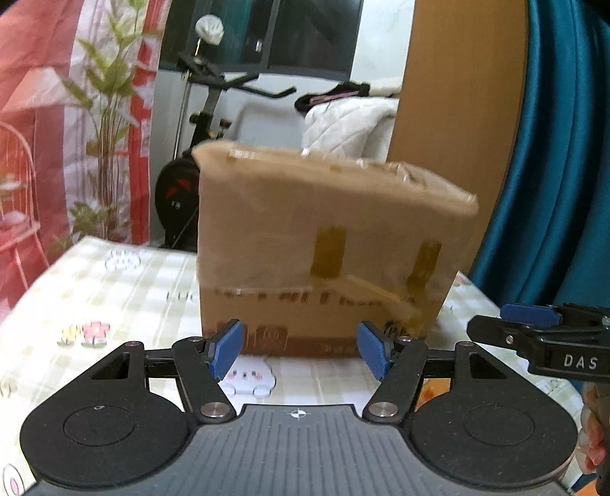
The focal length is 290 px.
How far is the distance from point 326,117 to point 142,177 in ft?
2.394

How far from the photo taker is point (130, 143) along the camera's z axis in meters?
0.844

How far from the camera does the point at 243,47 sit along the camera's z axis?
4.285 ft

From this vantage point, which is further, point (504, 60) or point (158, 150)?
point (158, 150)

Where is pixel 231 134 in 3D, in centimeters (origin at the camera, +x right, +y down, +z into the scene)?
(-36.7, -67.1, 138.7)

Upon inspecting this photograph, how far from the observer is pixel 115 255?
1.500 feet

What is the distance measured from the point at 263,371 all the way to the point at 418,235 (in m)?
0.227

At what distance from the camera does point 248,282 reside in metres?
0.273

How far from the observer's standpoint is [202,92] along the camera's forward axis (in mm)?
1337

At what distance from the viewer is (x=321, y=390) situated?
11.73 inches

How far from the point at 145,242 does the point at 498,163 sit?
1.287m

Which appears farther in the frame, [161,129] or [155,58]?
[161,129]

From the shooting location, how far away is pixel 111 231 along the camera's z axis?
0.896 meters

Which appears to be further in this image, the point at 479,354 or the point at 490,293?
the point at 490,293

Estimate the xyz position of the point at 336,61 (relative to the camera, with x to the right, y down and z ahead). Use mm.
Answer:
(181, -1006, 1178)

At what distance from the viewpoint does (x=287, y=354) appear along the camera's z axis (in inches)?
12.96

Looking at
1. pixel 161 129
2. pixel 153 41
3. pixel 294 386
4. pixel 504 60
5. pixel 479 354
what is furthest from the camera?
pixel 161 129

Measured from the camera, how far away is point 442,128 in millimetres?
570

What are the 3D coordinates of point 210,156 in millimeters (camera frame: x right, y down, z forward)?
(-77, -88, 221)

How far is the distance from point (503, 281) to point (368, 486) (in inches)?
30.04

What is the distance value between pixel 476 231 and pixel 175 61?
68.00 inches

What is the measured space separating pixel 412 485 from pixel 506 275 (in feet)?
2.470

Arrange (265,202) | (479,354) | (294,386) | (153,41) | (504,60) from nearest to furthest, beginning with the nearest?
1. (479,354)
2. (265,202)
3. (294,386)
4. (504,60)
5. (153,41)
